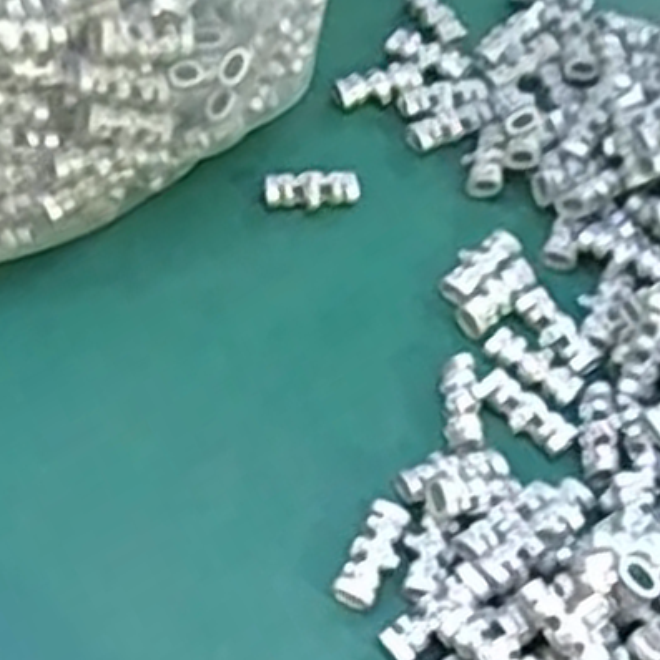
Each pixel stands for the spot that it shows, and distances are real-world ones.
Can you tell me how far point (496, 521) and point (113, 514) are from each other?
10.1 cm

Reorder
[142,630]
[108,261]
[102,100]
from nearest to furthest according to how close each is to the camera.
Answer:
[142,630] < [102,100] < [108,261]

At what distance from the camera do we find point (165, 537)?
331 millimetres

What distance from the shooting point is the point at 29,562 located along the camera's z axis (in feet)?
1.060

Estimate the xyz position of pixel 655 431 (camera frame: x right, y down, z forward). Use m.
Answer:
(0.089, 0.028, 0.355)

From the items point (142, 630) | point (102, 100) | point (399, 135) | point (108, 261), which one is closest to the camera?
point (142, 630)

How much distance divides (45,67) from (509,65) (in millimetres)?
183

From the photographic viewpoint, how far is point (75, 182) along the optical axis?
36.3 centimetres

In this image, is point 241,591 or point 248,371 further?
point 248,371

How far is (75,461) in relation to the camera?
1.119ft

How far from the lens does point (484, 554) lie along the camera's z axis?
32.0 cm

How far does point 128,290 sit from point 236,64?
73mm

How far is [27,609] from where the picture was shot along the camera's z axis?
31.6 cm

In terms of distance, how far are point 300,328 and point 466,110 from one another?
107 millimetres

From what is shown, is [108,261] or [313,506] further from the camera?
[108,261]

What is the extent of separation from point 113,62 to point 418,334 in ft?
0.391

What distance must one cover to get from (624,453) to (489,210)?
101 mm

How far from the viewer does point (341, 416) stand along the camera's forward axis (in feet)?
1.192

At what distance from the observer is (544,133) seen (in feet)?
1.397

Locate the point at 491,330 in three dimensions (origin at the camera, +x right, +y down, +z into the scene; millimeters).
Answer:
(47, 0, 380)

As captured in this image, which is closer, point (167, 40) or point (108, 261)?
point (167, 40)

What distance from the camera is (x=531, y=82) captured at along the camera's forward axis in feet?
1.481

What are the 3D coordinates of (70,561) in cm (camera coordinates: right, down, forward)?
(-6.8, 6.0, 32.4)
